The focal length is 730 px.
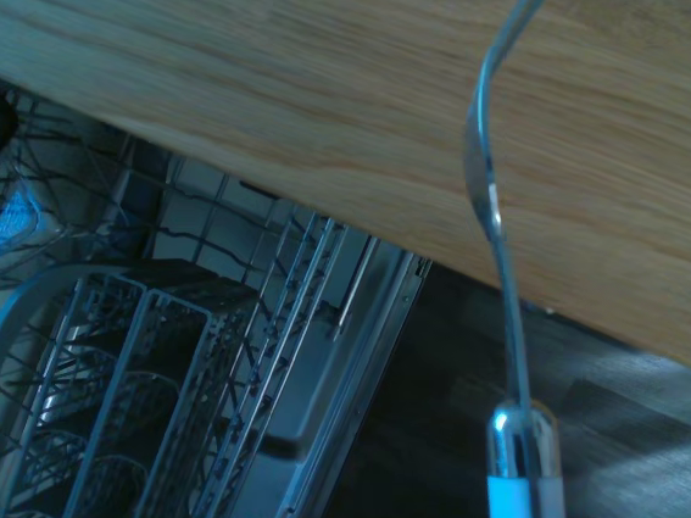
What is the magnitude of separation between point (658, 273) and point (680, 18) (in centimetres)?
8.8

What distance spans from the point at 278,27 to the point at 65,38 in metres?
0.083

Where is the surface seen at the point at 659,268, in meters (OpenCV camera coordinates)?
(0.111, 0.003, 0.258)

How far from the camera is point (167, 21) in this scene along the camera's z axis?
278mm

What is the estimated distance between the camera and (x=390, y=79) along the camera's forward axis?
0.879 ft

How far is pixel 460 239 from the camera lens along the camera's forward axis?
26.7 cm

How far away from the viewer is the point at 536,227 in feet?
0.864

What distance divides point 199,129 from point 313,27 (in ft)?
0.188

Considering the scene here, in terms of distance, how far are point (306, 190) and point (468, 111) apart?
2.59 inches

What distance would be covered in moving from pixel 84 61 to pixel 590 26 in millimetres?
187

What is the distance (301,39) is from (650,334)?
16.5cm

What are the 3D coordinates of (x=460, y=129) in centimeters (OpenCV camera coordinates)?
(4.2, -4.7, 26.6)

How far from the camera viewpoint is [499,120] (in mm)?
264

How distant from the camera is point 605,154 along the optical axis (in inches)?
10.21

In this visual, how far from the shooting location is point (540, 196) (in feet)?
0.862

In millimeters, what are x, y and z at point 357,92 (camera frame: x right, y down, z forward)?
(5, -62, 270)

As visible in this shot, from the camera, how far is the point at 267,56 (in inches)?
10.78

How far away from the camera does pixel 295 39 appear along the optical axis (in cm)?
27.2
